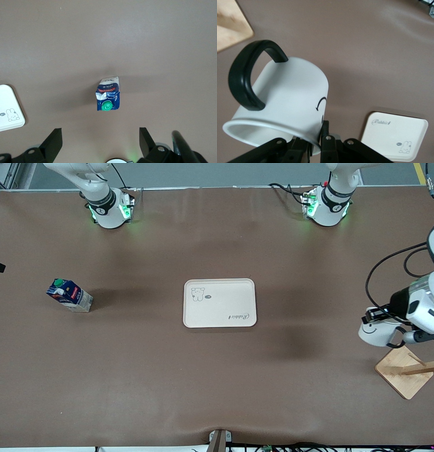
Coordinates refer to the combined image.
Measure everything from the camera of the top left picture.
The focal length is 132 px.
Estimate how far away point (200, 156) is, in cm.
10.2
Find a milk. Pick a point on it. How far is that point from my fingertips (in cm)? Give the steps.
Where the fingertips would meet: at (100, 129), depth: about 16.4 cm
Milk: at (108, 96), depth: about 39.8 cm
Ahead = object depth - fingertip depth = 39.8 - 16.4 = 23.4 cm
Right of the fingertips: about 0.7 cm
Down from the fingertips: about -1.5 cm
Straight-line distance = sqrt(ahead^2 + right^2 + down^2) = sqrt(23.4^2 + 0.7^2 + (-1.5)^2) = 23.5 cm
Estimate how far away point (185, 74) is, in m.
0.575
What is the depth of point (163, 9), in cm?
51.0
